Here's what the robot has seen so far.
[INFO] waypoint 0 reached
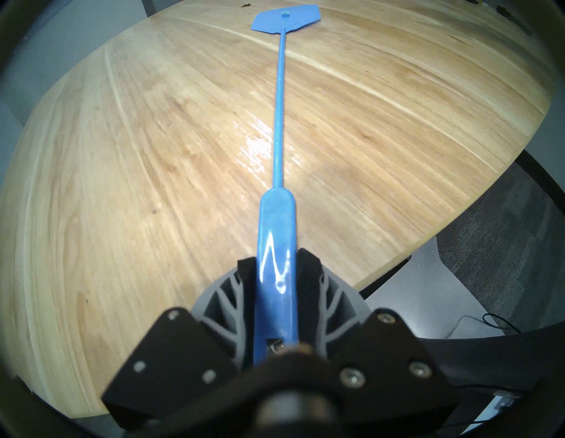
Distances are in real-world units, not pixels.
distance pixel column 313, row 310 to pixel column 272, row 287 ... 0.033 m
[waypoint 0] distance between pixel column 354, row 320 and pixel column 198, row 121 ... 0.198 m
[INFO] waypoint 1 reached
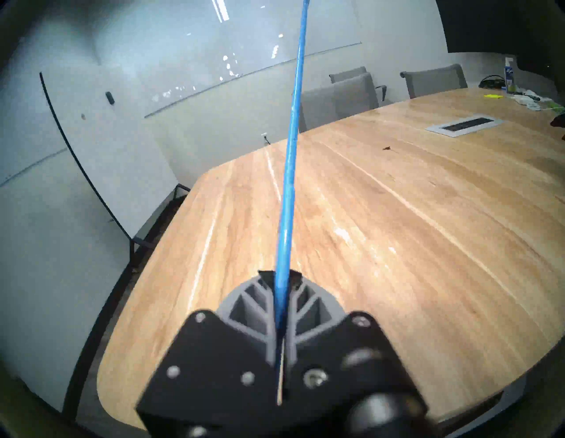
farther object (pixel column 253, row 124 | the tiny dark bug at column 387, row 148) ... pixel column 253, row 124
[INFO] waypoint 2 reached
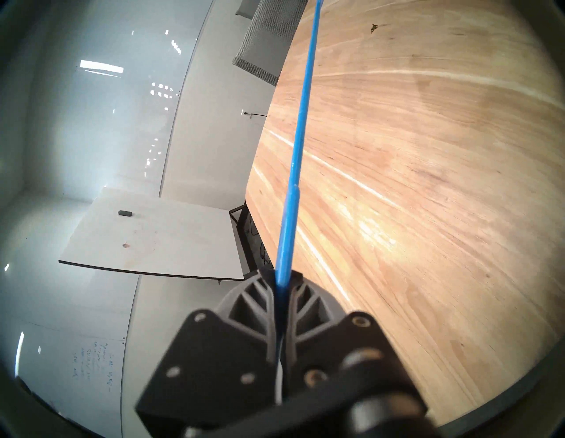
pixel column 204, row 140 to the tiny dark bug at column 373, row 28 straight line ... 2.396 m
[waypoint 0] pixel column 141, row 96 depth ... 0.235 m
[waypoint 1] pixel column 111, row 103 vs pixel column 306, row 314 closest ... pixel column 306, row 314
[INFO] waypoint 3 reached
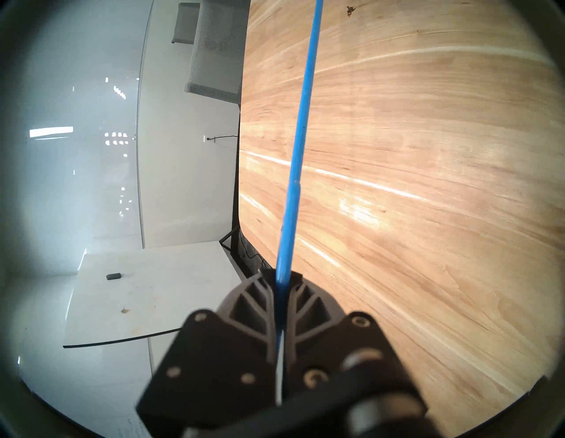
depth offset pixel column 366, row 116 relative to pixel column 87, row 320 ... -0.939 m
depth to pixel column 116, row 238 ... 2.191 m
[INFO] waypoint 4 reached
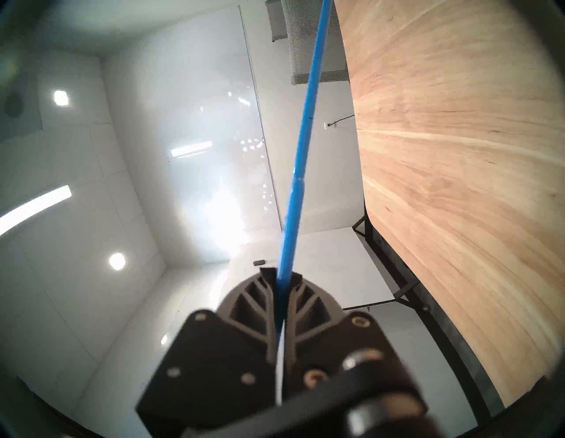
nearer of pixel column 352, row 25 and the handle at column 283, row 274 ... the handle at column 283, row 274
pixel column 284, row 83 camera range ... 2.149 m
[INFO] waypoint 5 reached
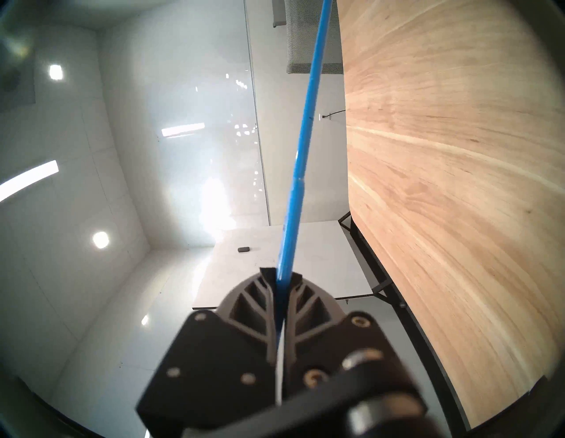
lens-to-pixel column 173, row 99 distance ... 2.151 m
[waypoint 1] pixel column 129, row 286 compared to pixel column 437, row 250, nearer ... pixel column 437, row 250
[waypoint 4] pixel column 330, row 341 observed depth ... 0.066 m
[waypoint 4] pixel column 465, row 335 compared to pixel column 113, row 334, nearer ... pixel column 465, row 335
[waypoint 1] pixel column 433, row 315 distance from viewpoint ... 0.183 m
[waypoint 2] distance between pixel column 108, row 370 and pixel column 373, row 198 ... 1.747 m
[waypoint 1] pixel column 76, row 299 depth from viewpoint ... 1.218 m
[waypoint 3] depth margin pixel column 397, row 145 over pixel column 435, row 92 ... 0.055 m
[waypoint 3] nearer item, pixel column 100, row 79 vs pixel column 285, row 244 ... pixel column 285, row 244
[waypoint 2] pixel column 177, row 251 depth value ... 1.844 m
